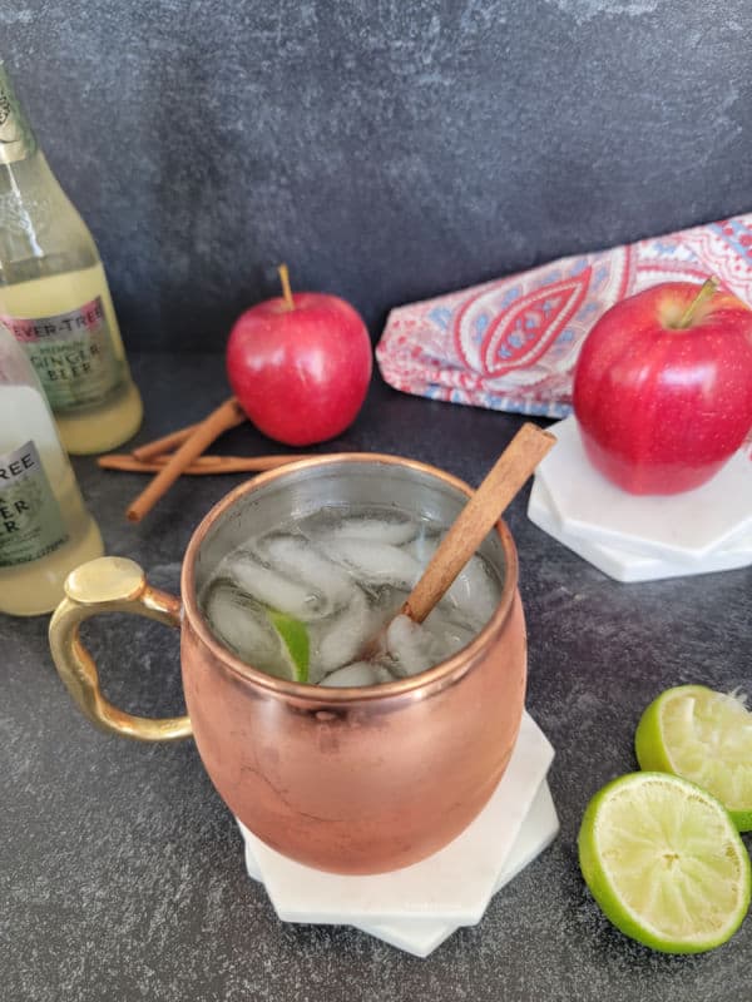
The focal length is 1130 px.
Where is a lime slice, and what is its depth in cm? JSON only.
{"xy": [292, 643], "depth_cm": 30.9}
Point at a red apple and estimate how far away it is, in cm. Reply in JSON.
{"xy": [300, 366], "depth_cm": 51.5}
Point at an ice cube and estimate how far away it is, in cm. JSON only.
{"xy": [272, 586], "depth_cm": 32.5}
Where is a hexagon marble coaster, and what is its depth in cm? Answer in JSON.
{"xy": [434, 878], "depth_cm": 32.5}
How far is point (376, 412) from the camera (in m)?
0.56
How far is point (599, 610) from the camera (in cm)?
43.3
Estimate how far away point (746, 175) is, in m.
0.52
